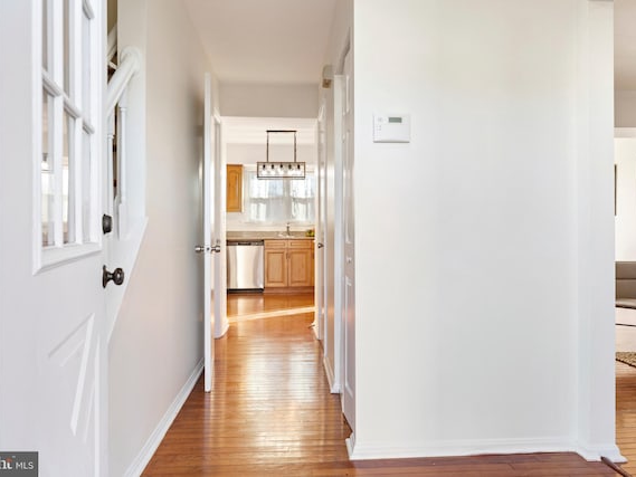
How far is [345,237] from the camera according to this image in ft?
8.70

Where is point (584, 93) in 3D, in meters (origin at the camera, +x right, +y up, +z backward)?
(1.28, 0.70, -2.15)

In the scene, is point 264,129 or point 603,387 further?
point 264,129

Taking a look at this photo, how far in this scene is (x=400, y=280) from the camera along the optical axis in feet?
6.94

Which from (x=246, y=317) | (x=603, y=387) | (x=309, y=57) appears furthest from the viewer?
(x=246, y=317)

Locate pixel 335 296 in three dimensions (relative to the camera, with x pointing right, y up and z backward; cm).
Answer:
(12, -37, -288)

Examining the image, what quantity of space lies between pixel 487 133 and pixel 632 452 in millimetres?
1693

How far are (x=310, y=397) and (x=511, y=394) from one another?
4.16ft

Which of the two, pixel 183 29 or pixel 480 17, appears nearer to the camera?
pixel 480 17

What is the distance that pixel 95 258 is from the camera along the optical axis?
1.11 metres

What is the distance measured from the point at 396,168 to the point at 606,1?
126 cm

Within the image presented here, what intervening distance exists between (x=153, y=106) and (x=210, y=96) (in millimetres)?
904

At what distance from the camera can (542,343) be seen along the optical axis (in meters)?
2.17

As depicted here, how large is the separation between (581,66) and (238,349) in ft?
10.8

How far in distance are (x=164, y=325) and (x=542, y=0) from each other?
255 centimetres

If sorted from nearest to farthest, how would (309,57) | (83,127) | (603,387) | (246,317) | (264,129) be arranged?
1. (83,127)
2. (603,387)
3. (309,57)
4. (246,317)
5. (264,129)

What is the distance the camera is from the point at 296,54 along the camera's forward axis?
3.85m

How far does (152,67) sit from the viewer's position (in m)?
2.21

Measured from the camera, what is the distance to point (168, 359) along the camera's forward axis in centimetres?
251

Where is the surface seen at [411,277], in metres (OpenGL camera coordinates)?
(0.45, -0.19, -2.12)

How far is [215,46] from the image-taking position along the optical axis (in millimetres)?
3683

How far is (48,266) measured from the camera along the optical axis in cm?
77

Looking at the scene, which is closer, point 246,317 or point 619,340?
point 619,340
